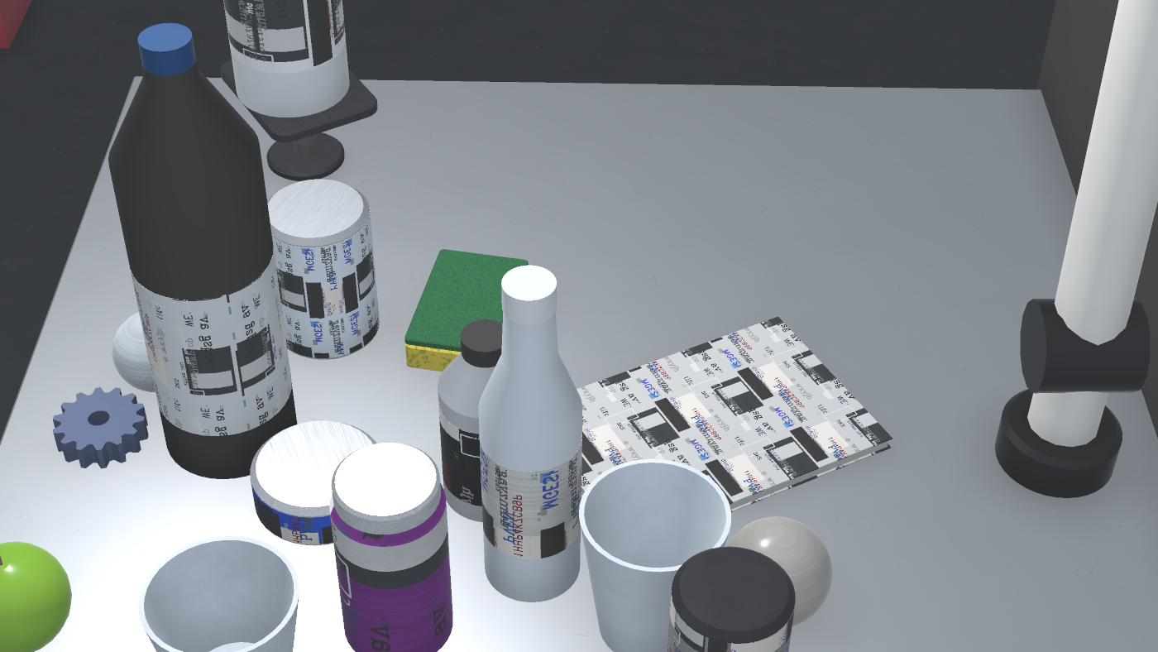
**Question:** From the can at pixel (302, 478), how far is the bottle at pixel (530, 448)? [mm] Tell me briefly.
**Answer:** About 190 mm apart.

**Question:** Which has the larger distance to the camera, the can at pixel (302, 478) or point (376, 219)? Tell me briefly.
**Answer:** Point (376, 219) is the more distant one.

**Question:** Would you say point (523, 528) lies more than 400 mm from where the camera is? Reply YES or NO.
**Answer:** YES.

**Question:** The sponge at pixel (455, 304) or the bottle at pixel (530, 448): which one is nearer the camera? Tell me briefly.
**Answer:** It's the bottle.

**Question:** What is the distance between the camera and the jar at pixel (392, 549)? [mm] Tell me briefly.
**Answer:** That's 964 mm.

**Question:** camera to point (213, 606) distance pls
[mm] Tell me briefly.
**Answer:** Roughly 1028 mm from the viewpoint.

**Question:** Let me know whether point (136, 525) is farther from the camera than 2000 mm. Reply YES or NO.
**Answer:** NO.

